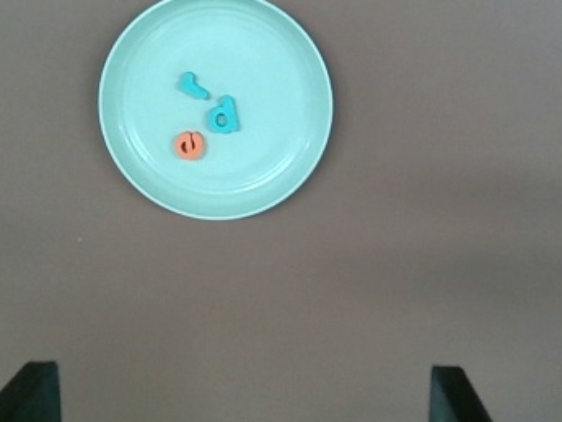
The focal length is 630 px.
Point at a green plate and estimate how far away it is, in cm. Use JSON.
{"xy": [277, 75], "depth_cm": 55.2}
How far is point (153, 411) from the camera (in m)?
0.628
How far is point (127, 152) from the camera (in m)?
0.555
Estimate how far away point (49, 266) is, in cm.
59.2
